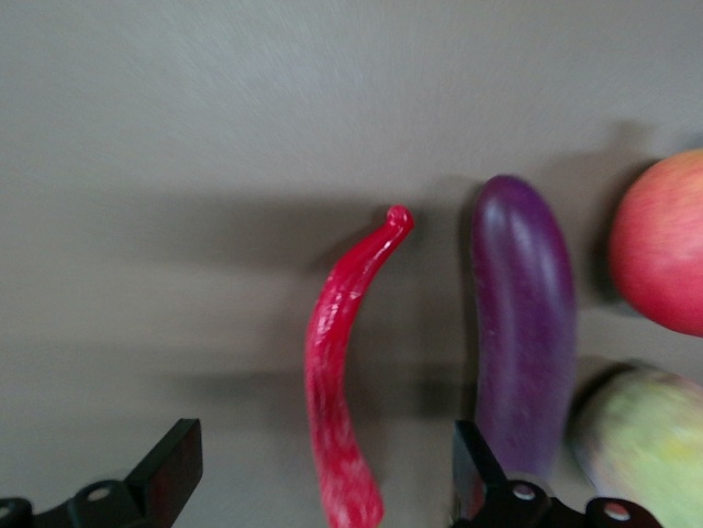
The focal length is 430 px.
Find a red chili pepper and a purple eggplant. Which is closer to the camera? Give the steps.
Red chili pepper: at (353, 503), depth ≈ 19.7 cm
Purple eggplant: at (525, 299), depth ≈ 16.3 cm
Depths: 16.3 < 19.7
Closer to the camera: purple eggplant
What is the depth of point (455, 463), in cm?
14.7
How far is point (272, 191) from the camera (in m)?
0.173
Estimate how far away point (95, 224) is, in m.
0.168
